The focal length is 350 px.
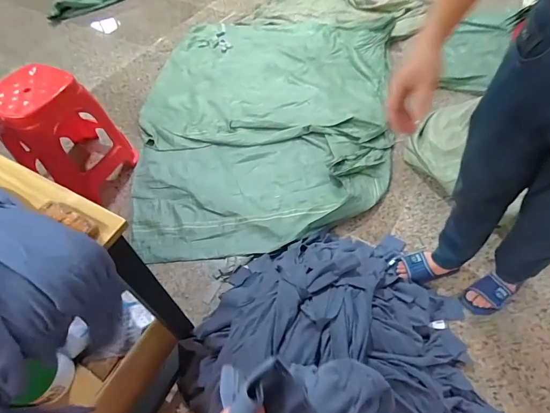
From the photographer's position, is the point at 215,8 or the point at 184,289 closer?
the point at 184,289

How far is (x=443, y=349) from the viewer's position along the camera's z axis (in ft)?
3.384

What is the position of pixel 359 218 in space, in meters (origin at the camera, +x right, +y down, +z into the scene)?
(0.326, 0.047, 1.362)

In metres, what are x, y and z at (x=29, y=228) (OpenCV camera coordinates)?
(-0.375, 0.034, 0.539)

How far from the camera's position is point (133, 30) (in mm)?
2062

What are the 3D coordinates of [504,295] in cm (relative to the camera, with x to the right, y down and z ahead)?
(72.3, 28.1, 111.0)

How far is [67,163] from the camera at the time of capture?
1.290m

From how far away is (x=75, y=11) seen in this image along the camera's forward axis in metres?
2.142

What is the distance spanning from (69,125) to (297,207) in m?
1.016

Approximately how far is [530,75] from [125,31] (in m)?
2.100

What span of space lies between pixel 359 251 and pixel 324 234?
0.142 m

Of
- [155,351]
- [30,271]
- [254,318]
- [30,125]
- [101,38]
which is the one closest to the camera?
[30,271]

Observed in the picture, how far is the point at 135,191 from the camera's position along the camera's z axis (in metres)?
1.468

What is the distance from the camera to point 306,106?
5.402 feet

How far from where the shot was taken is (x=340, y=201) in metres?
1.339

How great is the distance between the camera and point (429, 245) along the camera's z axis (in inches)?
51.10

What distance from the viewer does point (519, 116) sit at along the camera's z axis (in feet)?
2.109

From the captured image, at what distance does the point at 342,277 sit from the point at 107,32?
6.590 ft

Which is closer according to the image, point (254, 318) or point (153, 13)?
point (254, 318)

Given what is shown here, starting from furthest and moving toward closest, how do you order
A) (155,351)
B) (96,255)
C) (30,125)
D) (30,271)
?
(30,125)
(155,351)
(96,255)
(30,271)

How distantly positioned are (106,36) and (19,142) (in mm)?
1062

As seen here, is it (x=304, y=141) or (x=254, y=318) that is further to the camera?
(x=304, y=141)

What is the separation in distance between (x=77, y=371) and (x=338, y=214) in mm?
944
